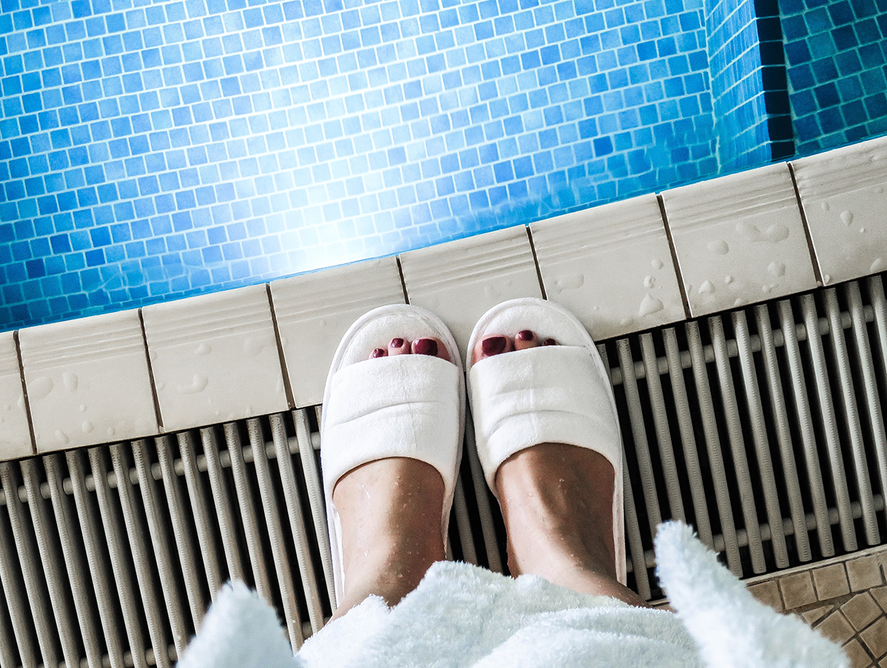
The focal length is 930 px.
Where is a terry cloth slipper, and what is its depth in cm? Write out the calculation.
Position in the image: (392, 406)
Opposite edges: (338, 600), (416, 307)
Size in pixels = √((416 − 338)² + (600 − 307)²) = 303 px
Real size ≈ 23.3 cm
Depth = focal length × real size / size in pixels = 930 × 23.3 / 303 = 71.5 cm
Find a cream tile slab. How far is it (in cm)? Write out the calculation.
Position in the image: (740, 239)
Opposite edges: (669, 227), (807, 247)
Size in pixels = √((807 − 669)² + (247 − 227)²) = 139 px
Real size ≈ 10.5 cm
Depth = focal length × real size / size in pixels = 930 × 10.5 / 139 = 70.3 cm
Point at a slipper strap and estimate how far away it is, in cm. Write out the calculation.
Position in the image: (542, 405)
Opposite edges: (471, 403), (611, 406)
Size in pixels = √((611 − 471)² + (406 − 403)²) = 140 px
Real size ≈ 10.7 cm
Depth = focal length × real size / size in pixels = 930 × 10.7 / 140 = 71.1 cm
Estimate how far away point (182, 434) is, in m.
0.718
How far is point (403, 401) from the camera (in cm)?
71.6
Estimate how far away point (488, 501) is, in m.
0.725
